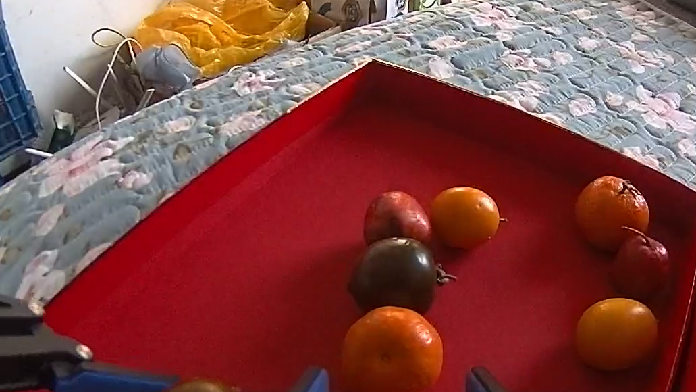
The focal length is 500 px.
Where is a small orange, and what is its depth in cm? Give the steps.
Position in the image: (465, 216)
Edges: (455, 187), (474, 246)
Apparent size = sqrt((474 - 455)^2 + (246 - 187)^2) = 62 px
True size: about 3.1 cm
Distance = focal length * true size / apparent size = 500 * 3.1 / 62 = 25.0 cm
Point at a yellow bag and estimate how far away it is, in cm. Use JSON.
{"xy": [233, 24], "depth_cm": 106.2}
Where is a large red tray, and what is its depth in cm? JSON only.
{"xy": [229, 283], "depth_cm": 23.7}
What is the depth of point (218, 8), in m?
1.057
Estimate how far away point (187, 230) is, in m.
0.252
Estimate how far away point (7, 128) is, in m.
0.712
